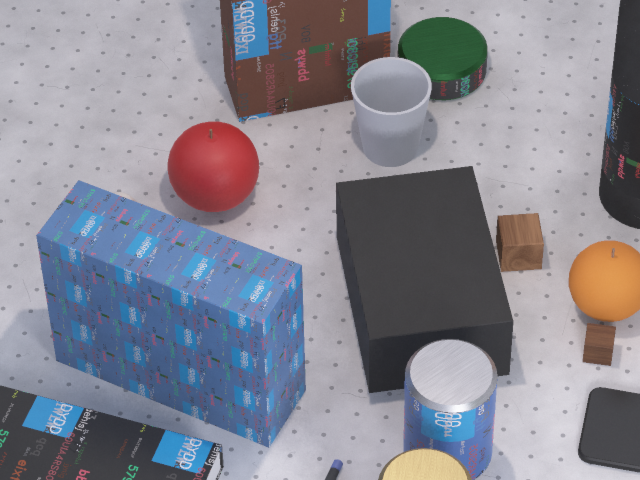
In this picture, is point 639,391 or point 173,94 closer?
point 639,391

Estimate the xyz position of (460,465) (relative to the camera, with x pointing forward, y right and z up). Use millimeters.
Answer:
(1848, 109, -175)

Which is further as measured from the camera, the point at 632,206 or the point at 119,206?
the point at 632,206

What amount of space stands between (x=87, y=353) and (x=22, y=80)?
1.206 ft

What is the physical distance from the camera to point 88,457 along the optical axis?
195.3 centimetres

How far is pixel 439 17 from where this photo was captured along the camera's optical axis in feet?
7.48

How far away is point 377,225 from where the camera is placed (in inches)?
80.96

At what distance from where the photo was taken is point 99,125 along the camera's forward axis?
7.355 ft

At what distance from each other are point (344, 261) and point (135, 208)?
0.768 feet

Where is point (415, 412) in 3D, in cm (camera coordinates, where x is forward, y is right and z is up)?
(190.9, 7.6, -13.8)

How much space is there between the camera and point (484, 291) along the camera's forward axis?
2.01 metres

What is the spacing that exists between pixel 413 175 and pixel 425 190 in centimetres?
2.0

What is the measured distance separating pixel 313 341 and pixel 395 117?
0.22 meters

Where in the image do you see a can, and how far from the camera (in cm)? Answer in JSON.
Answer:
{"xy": [451, 402], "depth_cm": 188.8}

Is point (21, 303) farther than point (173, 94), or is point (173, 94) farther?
point (173, 94)

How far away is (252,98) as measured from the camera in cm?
222.2

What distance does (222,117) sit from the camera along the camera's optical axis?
7.370 ft

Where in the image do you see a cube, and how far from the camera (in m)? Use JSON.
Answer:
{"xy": [519, 242], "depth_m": 2.092}

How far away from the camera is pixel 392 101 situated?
7.253ft
